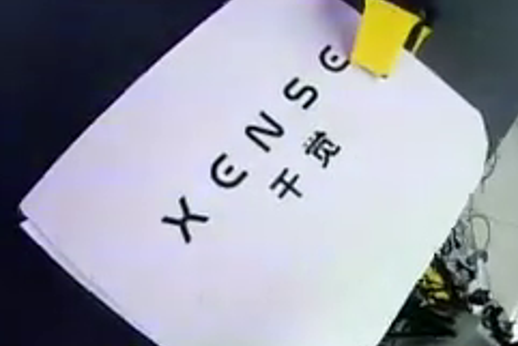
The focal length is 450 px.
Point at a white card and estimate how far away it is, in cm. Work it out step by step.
Location: (323, 177)
Endpoints: (136, 84), (407, 296)
Apparent size = √((407 - 136)² + (296 - 84)²) = 344 px
Physical size ≈ 15.7 cm
Distance from the camera = focal length · physical size / apparent size = 450 · 15.7 / 344 = 20.5 cm
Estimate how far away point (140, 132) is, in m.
0.19
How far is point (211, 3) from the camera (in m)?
0.25
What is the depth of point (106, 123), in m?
0.19
